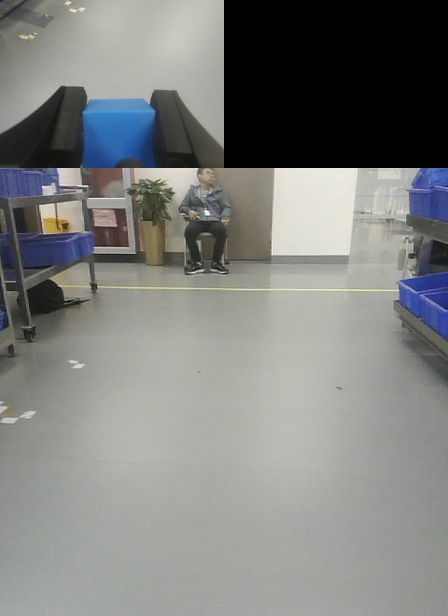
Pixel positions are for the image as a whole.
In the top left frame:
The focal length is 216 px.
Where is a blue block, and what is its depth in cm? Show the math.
Location: (118, 137)
Edge pixels: (119, 98), (119, 161)
Apparent size = 161 − 98 = 63 px
True size ≈ 3.3 cm
Depth = focal length × true size / apparent size = 216 × 3.3 / 63 = 11.3 cm
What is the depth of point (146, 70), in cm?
150.7
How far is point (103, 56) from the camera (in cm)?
155.5
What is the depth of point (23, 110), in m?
1.182
